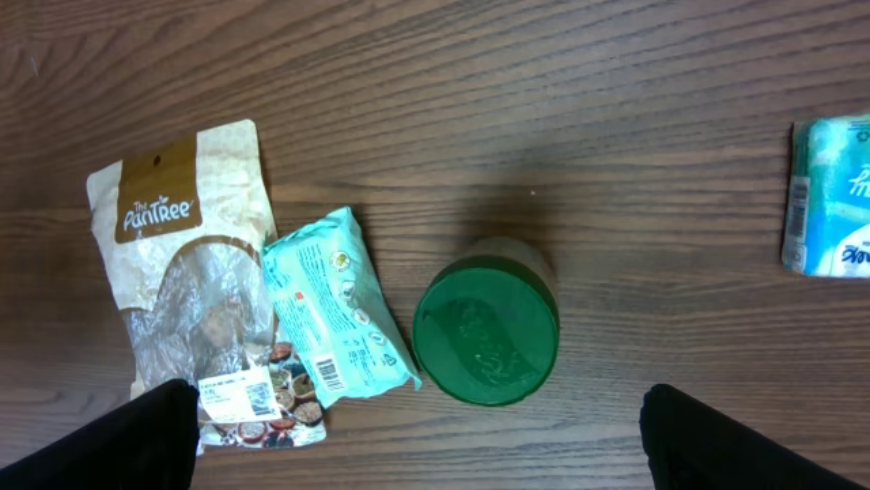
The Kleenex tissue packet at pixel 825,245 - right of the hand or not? yes
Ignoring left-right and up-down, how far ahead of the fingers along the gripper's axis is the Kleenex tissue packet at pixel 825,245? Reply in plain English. 115 mm in the pointing direction.
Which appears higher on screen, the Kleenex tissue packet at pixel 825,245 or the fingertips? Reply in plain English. In the image, the Kleenex tissue packet at pixel 825,245 appears higher than the fingertips.
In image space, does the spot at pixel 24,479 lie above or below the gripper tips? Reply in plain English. In the shot, the spot at pixel 24,479 is below the gripper tips.
